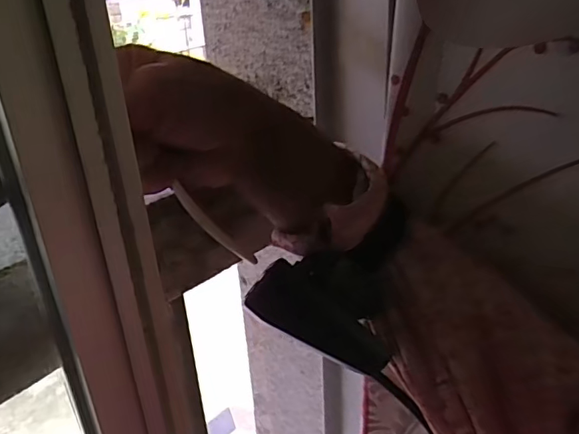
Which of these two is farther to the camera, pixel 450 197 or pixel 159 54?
pixel 450 197

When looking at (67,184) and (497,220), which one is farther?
(497,220)

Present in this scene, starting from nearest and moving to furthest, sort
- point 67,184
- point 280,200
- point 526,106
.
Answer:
1. point 67,184
2. point 526,106
3. point 280,200

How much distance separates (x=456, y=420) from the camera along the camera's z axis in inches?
9.97

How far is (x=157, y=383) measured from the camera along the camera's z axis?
0.246 meters

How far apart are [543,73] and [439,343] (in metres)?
0.127

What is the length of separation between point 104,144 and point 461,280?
0.183 metres

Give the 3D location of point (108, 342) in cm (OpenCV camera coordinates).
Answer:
(-8.2, 5.7, 22.1)

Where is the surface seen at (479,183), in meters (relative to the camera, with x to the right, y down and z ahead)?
(0.093, -0.017, 0.275)

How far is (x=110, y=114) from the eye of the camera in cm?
19.1

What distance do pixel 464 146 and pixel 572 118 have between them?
46mm

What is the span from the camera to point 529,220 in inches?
10.59

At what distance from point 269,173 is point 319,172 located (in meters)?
0.026

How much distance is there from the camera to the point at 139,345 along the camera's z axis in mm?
232

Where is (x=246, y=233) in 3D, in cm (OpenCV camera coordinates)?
(-2.8, 1.0, 31.9)

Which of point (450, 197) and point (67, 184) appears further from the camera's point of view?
point (450, 197)

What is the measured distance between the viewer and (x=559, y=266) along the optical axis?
26.9 cm

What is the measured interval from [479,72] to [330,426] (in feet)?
1.129

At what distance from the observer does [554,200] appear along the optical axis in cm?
25.9

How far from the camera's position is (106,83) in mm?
186

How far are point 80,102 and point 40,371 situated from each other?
13.8 cm

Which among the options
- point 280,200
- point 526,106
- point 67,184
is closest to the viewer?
point 67,184

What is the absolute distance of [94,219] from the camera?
0.198m
